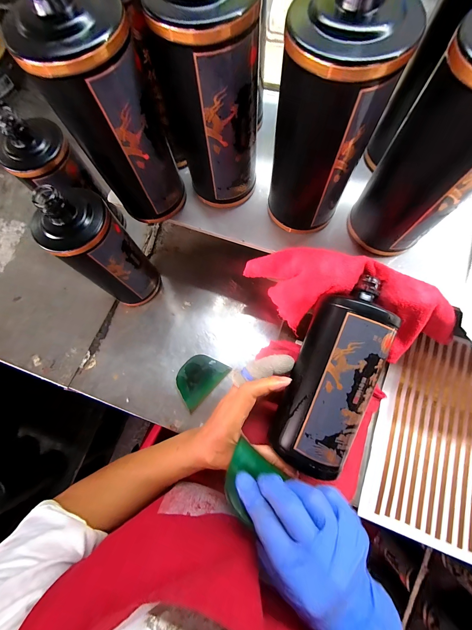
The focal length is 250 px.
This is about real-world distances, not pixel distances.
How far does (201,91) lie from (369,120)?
126 mm

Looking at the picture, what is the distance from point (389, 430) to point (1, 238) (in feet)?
2.332

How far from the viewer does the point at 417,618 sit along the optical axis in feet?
1.751

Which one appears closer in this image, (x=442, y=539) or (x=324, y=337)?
(x=324, y=337)

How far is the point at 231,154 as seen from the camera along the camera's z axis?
0.797ft

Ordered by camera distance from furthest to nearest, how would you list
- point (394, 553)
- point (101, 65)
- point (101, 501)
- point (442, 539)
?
point (394, 553) → point (442, 539) → point (101, 501) → point (101, 65)

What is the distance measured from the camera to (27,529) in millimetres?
249

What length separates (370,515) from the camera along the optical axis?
1.029ft

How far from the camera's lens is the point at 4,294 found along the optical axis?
0.418 metres

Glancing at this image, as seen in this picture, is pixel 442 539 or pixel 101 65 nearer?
pixel 101 65

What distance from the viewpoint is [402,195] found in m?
0.227

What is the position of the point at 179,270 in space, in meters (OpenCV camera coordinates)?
(-0.097, -0.076, 0.421)

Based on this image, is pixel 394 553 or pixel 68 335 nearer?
pixel 68 335

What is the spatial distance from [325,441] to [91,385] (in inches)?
13.05

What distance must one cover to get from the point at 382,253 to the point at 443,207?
0.253ft

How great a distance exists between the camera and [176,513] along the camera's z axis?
9.98 inches

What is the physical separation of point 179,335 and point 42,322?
0.231 metres

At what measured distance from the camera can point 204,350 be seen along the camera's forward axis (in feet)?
1.245

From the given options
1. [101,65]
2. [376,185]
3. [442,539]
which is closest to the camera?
[101,65]

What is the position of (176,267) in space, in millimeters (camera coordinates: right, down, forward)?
(-101, -81, 423)

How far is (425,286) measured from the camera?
0.804 ft

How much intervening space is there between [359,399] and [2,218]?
668 millimetres

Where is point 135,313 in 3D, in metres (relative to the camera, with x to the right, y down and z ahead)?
(-0.164, -0.003, 0.402)
